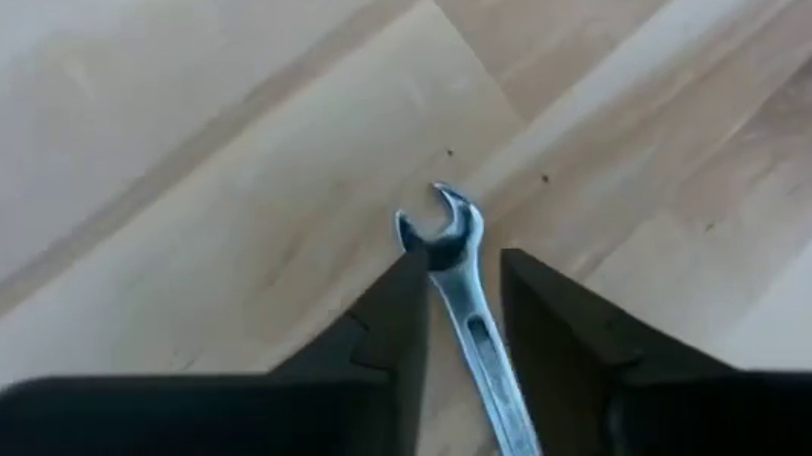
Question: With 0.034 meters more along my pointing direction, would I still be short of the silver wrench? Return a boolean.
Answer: False

